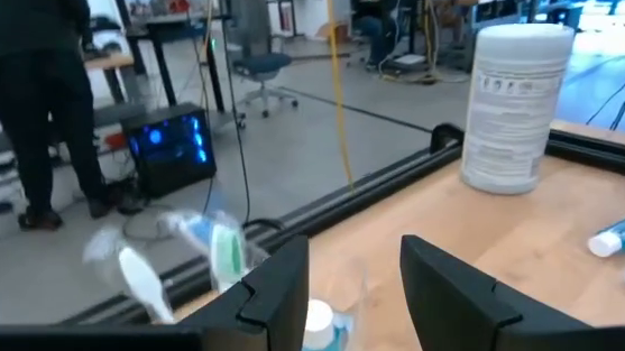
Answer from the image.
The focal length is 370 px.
With respect to the tall whitish canister, does a leftward slide of the gripper in the camera image move it away from it or toward it? Answer: Away from it
Would shifting the gripper slightly leftward, as seen by the camera, bring it nearer to the tall whitish canister? Answer: No
